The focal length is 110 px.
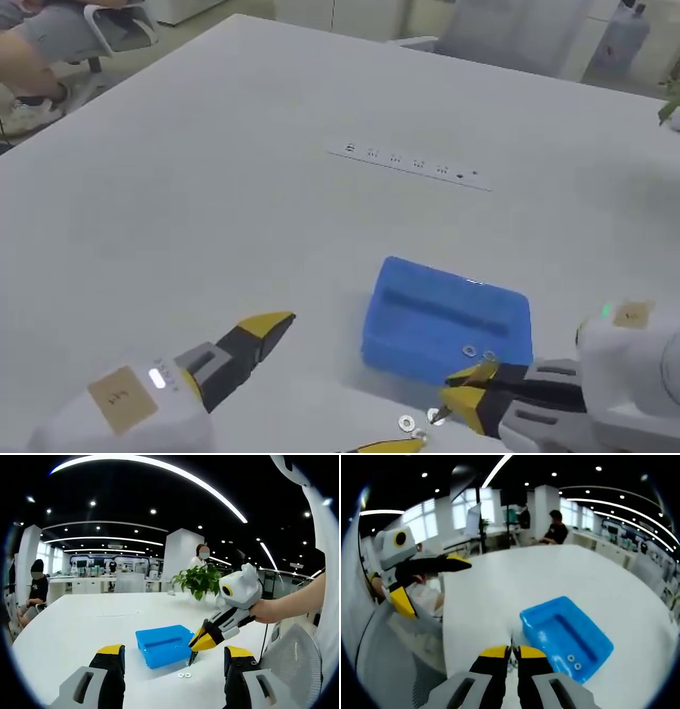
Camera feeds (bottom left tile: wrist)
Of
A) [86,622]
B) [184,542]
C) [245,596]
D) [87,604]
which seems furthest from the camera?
[184,542]

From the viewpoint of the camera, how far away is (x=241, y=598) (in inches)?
7.00

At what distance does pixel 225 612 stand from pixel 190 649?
14.7cm

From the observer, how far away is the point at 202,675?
0.717 feet

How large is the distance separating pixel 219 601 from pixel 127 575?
135.9 cm

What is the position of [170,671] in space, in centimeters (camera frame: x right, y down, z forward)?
(-1.4, 19.7, 22.9)

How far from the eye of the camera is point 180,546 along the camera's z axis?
10.472ft

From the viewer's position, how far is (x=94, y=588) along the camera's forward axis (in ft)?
6.69

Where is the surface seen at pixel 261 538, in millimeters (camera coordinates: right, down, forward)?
(2679, -1714, 2431)

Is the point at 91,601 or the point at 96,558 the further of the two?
the point at 96,558

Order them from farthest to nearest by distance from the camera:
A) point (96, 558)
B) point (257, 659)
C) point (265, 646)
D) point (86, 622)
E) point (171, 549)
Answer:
1. point (96, 558)
2. point (171, 549)
3. point (86, 622)
4. point (265, 646)
5. point (257, 659)

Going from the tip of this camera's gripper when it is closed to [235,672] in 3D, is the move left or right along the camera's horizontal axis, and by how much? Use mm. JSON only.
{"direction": "right", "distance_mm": 40}

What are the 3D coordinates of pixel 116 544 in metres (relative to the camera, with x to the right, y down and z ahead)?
(-2.726, -2.232, 4.241)

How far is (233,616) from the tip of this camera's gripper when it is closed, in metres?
0.14

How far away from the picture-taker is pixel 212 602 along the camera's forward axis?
3.355 feet

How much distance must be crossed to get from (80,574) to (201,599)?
5319 mm

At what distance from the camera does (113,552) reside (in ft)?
14.17

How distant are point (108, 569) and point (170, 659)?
524.2cm

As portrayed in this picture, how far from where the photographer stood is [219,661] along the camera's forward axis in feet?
0.88

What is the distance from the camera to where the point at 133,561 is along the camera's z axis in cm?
460.8

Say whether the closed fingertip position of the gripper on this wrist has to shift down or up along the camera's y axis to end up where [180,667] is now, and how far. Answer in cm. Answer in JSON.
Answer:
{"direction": "down", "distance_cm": 13.7}

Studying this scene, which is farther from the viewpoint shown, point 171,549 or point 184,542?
point 171,549

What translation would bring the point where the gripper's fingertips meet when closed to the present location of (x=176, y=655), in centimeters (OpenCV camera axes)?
(-0.2, 10.3, 14.2)

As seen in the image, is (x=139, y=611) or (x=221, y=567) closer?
(x=139, y=611)

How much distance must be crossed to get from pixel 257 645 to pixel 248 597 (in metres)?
0.33

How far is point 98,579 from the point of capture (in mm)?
2102

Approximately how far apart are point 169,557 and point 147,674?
3722 millimetres
